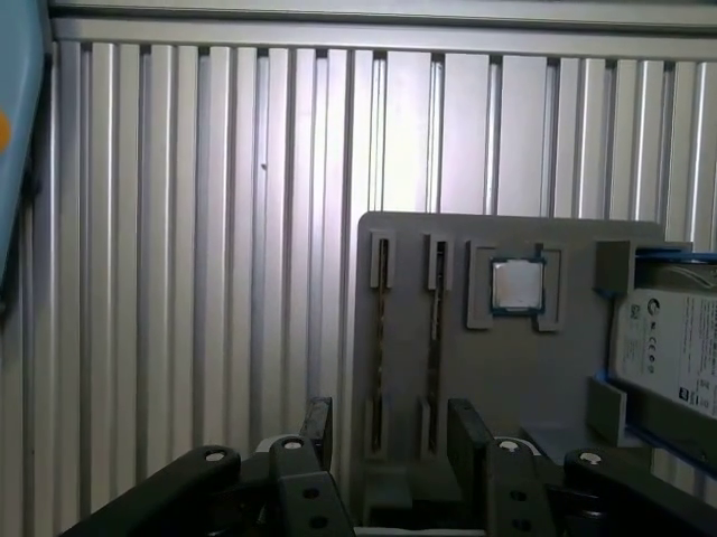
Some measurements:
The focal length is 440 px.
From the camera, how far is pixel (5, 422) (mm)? 307 mm
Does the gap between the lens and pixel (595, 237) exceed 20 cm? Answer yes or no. Yes
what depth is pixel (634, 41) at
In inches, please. 11.6 in
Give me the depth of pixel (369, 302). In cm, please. 29.6 cm
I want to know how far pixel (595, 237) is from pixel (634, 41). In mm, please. 136 mm
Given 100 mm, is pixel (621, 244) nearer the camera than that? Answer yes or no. No
